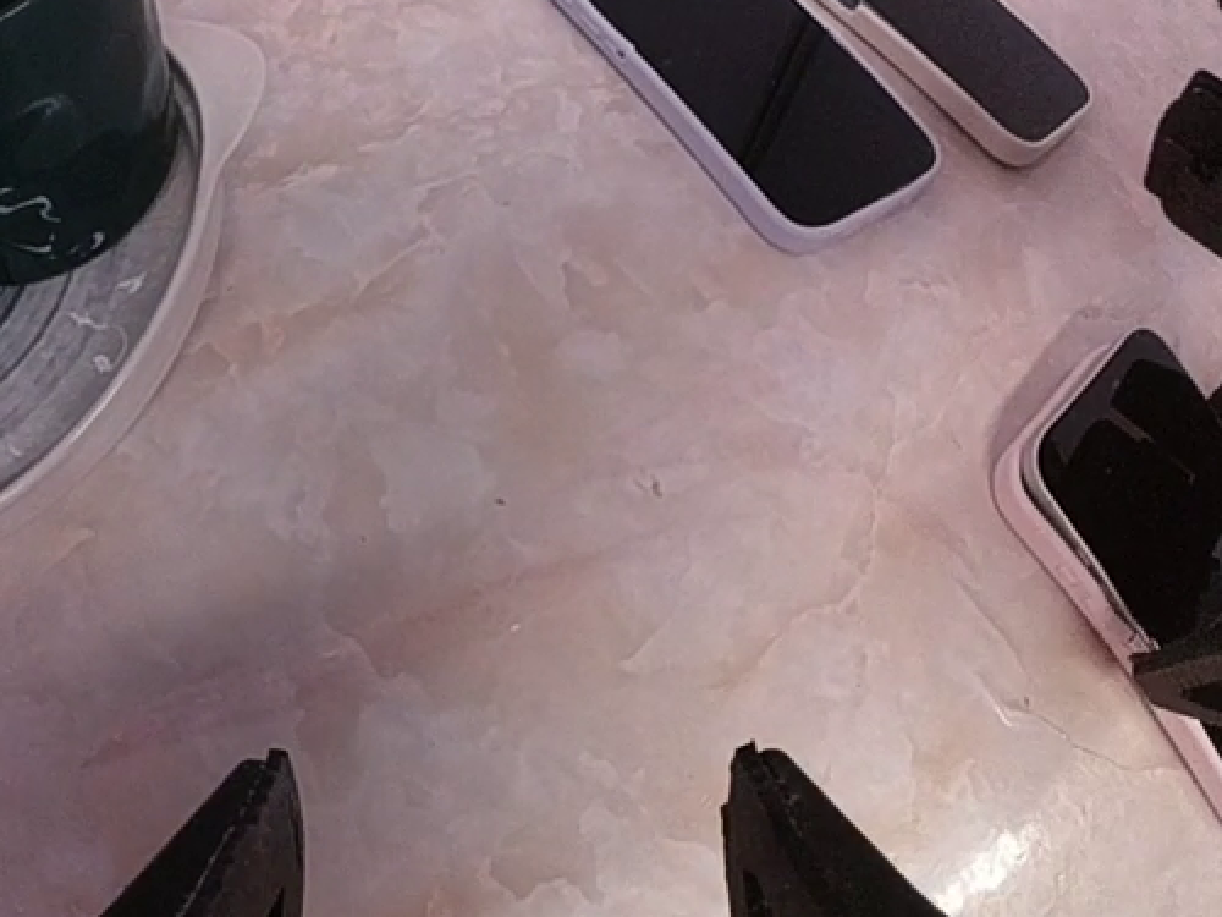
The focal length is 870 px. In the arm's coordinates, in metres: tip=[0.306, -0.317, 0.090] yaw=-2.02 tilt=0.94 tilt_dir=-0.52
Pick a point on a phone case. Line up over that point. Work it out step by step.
Phone case: at (783, 233)
Where the gripper would land: (475, 794)
Offset right in the picture ≈ 0.086 m
Offset up in the picture ≈ 0.140 m
Picture right, in the arm's axes = (cos(yaw), sin(yaw)) = (cos(-2.02), sin(-2.02)) = (-0.434, -0.901)
Picture up, in the arm's axes = (-sin(yaw), cos(yaw)) = (0.901, -0.434)
Move = offset right · picture right + offset up · picture up = 0.086 · (-0.434, -0.901) + 0.140 · (0.901, -0.434) = (0.089, -0.138) m
Target = tip + move = (0.306, -0.317) + (0.089, -0.138) = (0.395, -0.455) m
Distance to move = √(0.089² + (-0.138)²) = 0.164 m
Already lined up (within 0.02 m)? 0.164 ≥ 0.02, so no
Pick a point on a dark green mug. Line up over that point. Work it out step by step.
Dark green mug: at (40, 37)
Where the gripper would land: (475, 794)
Offset right in the picture ≈ -0.089 m
Offset up in the picture ≈ 0.126 m
Picture right, in the arm's axes = (cos(yaw), sin(yaw)) = (cos(-2.02), sin(-2.02)) = (-0.434, -0.901)
Picture up, in the arm's axes = (-sin(yaw), cos(yaw)) = (0.901, -0.434)
Move = offset right · picture right + offset up · picture up = -0.089 · (-0.434, -0.901) + 0.126 · (0.901, -0.434) = (0.152, 0.026) m
Target = tip + move = (0.306, -0.317) + (0.152, 0.026) = (0.458, -0.291) m
Distance to move = √(0.152² + 0.026²) = 0.154 m
Already lined up (within 0.02 m)? 0.154 ≥ 0.02, so no
